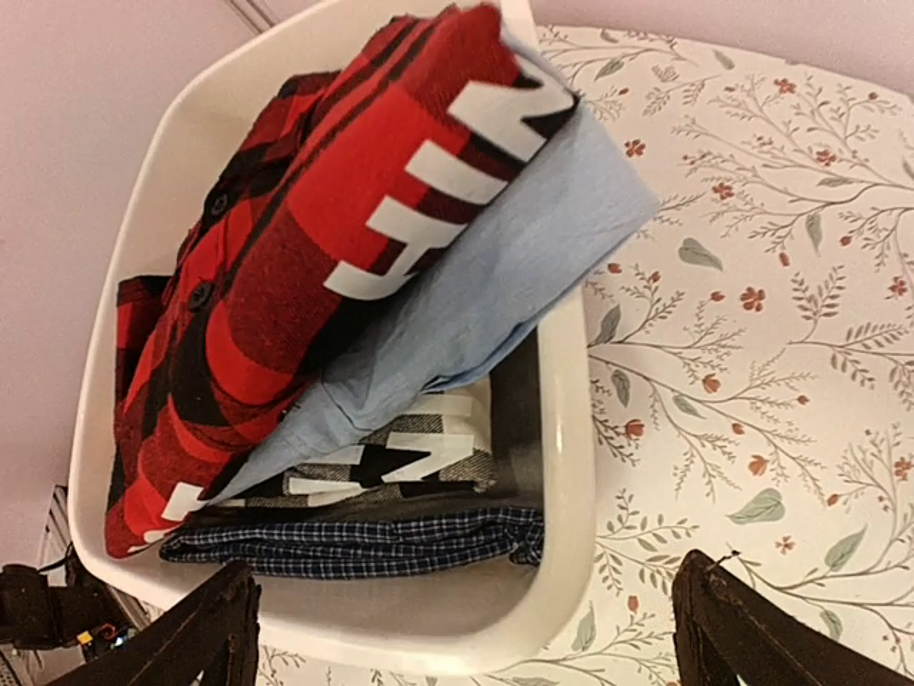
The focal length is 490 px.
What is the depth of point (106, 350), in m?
0.238
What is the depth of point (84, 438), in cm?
21.5
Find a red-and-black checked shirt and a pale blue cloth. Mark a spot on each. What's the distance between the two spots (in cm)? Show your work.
Red-and-black checked shirt: at (290, 256), depth ~ 10.9 cm
Pale blue cloth: at (579, 200), depth ~ 11.3 cm
Offset across the image ~ 7.0 cm
Depth offset = 11.3 - 10.9 = 0.4 cm
Total distance = sqrt(offset across the image**2 + depth offset**2) = sqrt(7.0**2 + 0.4**2) = 7.0 cm
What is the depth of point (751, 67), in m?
0.306
